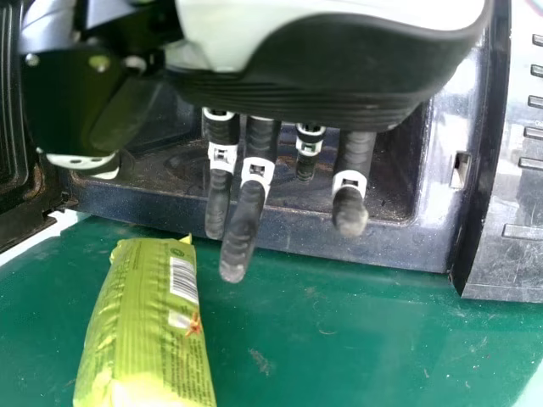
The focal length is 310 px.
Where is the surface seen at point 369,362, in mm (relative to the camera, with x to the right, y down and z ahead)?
(45, 94, 142)

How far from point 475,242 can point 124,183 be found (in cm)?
27.6

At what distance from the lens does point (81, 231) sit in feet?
0.82

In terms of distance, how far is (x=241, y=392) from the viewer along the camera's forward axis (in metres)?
0.12

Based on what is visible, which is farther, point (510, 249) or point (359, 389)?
point (510, 249)

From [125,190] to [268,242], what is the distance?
0.429ft

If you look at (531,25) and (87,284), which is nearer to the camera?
(531,25)

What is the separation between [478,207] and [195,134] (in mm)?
397

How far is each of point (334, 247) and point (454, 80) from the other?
14.0cm

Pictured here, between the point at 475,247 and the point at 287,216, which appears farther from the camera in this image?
the point at 287,216

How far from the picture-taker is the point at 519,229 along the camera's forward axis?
15.3cm

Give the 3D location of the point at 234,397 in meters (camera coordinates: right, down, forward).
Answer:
(-0.022, 0.097, 0.120)

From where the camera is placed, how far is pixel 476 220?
17.2cm

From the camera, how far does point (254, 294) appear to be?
198 millimetres

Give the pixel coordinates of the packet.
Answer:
(149, 326)

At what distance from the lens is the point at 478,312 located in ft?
0.57

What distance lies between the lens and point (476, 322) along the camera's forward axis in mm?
166

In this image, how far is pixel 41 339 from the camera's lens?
0.13 m
